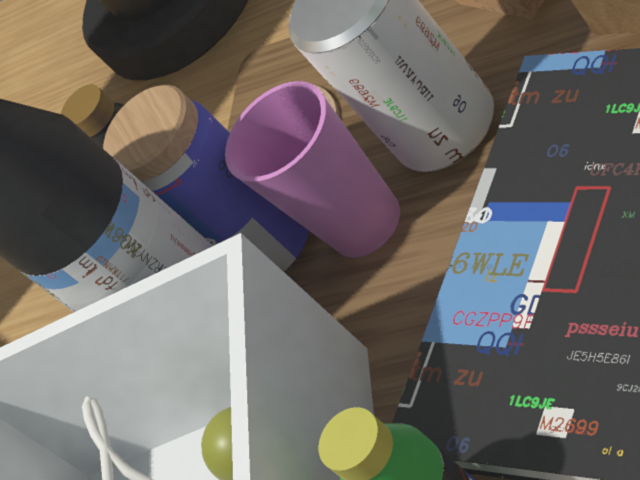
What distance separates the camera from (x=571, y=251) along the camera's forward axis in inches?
30.15

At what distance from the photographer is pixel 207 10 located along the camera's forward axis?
1.049 meters

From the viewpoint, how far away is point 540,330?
75.0 centimetres

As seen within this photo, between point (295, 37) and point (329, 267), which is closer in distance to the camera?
point (295, 37)

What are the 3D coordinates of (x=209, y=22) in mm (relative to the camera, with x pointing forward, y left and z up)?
(1054, 76, 151)

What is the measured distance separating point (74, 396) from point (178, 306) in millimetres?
97

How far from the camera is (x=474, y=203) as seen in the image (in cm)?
82.1

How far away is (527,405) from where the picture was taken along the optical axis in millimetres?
730

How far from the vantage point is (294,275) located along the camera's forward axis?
0.893 meters

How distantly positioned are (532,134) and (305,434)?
0.715 feet

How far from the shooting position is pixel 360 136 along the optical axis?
927 millimetres

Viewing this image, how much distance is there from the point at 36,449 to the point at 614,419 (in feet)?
1.113

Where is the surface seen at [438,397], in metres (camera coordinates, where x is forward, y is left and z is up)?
(0.763, -0.059, -0.079)

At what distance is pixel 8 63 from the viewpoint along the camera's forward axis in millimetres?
1215

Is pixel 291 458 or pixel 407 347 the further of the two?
pixel 407 347

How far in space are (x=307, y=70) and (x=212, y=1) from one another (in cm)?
10.3

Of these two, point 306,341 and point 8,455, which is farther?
point 8,455
